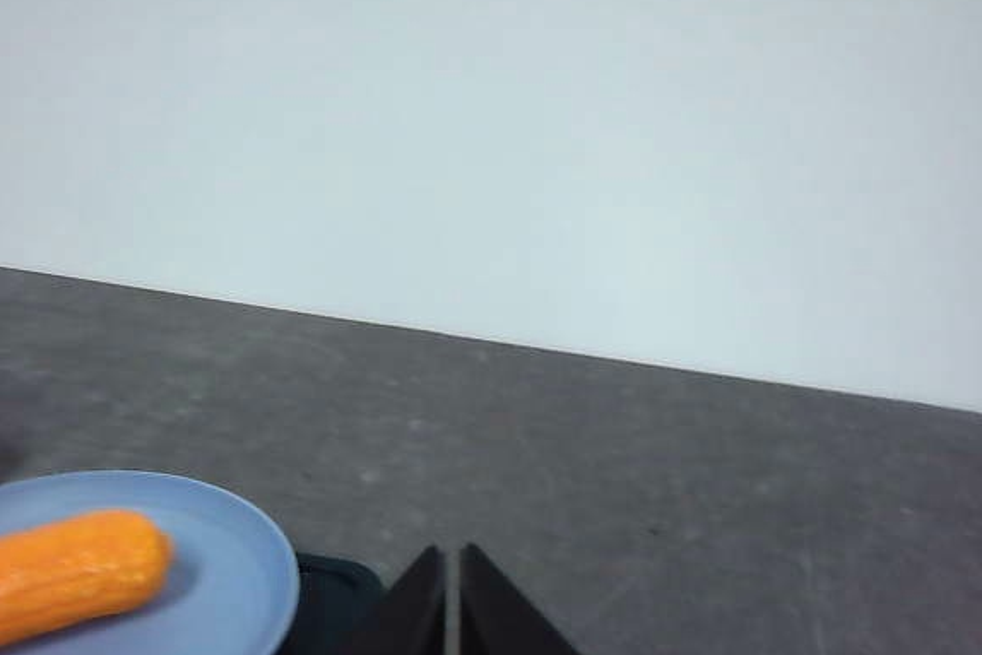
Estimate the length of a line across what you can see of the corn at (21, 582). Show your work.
Physical size ≈ 4.6 cm
Edges: (8, 534), (37, 636)
Size in the image = √((37 - 8)² + (636 - 534)²) = 106 px
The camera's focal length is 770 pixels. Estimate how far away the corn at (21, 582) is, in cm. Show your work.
Distance = focal length × physical size / size in the image = 770 × 4.6 / 106 = 33.4 cm
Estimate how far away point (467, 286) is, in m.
0.742
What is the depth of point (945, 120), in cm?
63.5
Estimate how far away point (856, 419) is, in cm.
69.5
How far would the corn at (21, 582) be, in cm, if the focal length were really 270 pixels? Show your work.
Distance = focal length × physical size / size in the image = 270 × 4.6 / 106 = 11.7 cm
